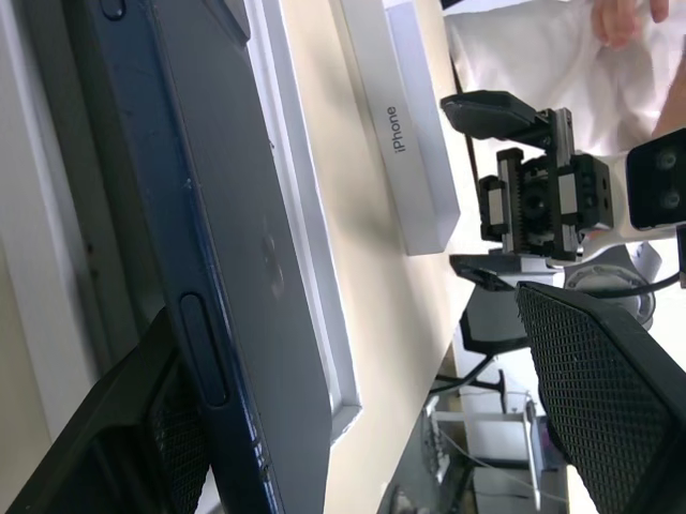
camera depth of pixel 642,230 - 19.5 cm
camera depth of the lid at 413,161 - 29.3 cm
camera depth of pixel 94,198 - 9.1 cm
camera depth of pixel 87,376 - 8.8 cm
